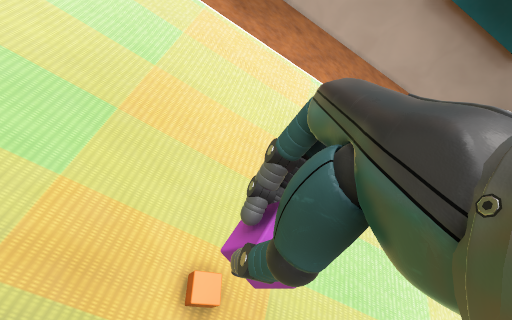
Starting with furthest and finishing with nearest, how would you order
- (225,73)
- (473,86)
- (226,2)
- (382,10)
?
(473,86)
(382,10)
(226,2)
(225,73)

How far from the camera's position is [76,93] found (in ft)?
1.381

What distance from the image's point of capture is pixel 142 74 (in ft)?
1.633

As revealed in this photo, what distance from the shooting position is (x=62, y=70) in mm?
428

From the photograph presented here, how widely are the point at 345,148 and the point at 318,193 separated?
0.017 m

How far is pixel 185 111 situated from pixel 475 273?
1.625 ft

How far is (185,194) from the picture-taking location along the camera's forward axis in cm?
42.6

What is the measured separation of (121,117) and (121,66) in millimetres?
107

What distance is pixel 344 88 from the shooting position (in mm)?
112

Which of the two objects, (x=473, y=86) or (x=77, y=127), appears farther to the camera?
(x=473, y=86)

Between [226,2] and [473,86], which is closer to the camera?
[226,2]

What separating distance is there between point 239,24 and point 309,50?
70.9cm

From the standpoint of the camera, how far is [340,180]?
0.286 ft

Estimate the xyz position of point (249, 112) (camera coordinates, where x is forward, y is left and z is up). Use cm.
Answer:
(58.4, 1.3, 9.7)

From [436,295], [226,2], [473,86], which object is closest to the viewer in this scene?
[436,295]

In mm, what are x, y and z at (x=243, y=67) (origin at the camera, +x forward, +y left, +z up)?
(649, 28, 209)

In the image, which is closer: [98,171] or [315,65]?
[98,171]

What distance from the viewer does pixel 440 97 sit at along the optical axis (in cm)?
319.8

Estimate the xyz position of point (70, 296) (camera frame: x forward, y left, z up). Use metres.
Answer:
(0.304, 0.197, -0.145)

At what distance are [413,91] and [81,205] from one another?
11.757 ft

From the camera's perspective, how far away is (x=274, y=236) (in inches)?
4.32

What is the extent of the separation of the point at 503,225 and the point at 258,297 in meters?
0.405

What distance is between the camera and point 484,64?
283.8 cm
